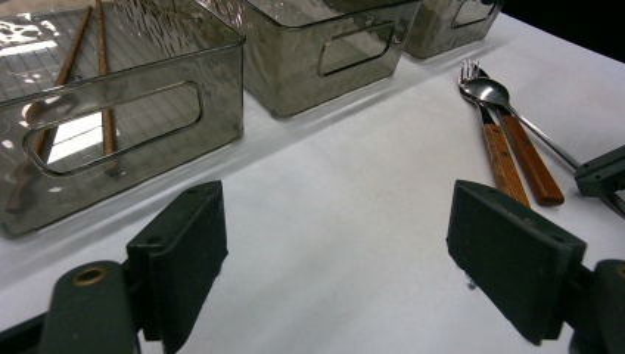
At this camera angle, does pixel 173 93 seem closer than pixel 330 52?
Yes

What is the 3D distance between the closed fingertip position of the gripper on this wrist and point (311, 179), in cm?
11.1

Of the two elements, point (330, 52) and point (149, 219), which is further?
point (330, 52)

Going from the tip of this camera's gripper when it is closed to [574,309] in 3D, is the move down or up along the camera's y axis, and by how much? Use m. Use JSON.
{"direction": "down", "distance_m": 0.020}

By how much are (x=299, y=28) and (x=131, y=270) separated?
183 mm

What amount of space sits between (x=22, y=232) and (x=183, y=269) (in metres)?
0.156

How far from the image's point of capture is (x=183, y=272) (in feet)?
0.230

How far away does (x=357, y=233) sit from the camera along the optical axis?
0.651ft

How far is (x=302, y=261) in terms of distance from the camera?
181 mm

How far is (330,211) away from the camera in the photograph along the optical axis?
0.207m

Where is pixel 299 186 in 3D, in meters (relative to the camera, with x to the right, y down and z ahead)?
(-0.009, 0.006, 0.217)

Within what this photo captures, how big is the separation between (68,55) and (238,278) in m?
0.244

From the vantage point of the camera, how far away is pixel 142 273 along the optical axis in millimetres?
65

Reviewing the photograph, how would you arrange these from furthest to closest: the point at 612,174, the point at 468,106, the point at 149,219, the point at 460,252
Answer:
the point at 468,106, the point at 612,174, the point at 149,219, the point at 460,252

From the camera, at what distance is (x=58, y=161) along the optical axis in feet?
0.659

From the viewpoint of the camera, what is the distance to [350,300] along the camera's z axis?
6.71 inches

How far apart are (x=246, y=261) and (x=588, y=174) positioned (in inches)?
9.80

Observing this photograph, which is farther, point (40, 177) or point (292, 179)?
point (292, 179)

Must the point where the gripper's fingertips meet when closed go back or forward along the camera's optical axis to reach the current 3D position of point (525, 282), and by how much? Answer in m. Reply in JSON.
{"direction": "back", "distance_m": 0.042}

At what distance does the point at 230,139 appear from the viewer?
0.230 metres

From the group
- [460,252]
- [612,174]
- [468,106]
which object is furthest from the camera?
[468,106]

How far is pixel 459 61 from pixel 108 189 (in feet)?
1.229

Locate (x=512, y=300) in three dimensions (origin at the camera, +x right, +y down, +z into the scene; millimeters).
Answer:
(48, 29, 76)

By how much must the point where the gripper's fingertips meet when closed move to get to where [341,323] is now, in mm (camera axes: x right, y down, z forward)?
(5, 67, 48)

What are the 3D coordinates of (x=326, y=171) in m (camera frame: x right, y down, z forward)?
(0.010, -0.004, 0.229)

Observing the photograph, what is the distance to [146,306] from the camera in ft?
0.218

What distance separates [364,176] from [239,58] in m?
0.115
